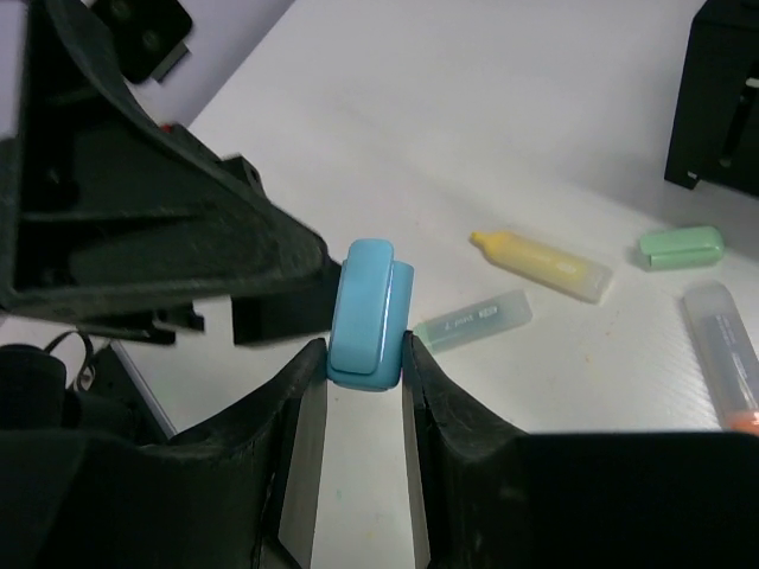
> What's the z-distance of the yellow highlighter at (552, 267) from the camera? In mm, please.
about 313mm
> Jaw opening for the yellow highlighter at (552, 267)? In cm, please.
about 2.5cm
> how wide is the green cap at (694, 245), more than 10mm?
yes
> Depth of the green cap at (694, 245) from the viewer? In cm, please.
about 27.8cm
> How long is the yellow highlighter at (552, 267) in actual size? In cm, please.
about 10.1cm
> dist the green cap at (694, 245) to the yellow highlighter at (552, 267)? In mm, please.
about 82mm
